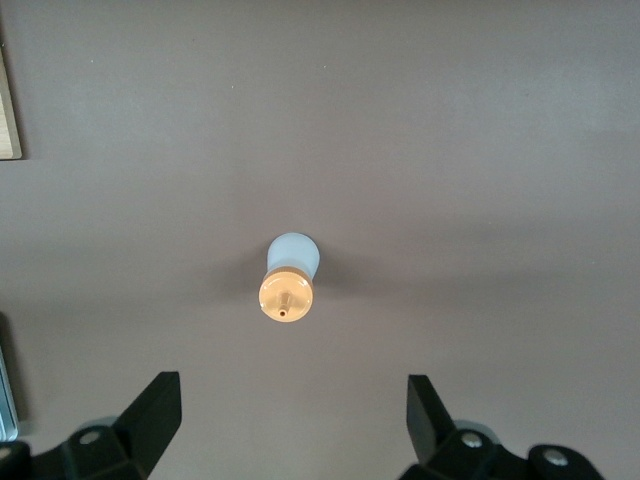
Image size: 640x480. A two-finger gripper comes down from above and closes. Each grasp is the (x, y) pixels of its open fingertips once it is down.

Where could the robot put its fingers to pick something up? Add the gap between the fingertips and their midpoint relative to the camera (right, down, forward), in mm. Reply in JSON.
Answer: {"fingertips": [[251, 281], [323, 294]], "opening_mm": 74, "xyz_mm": [-35, 47, 391]}

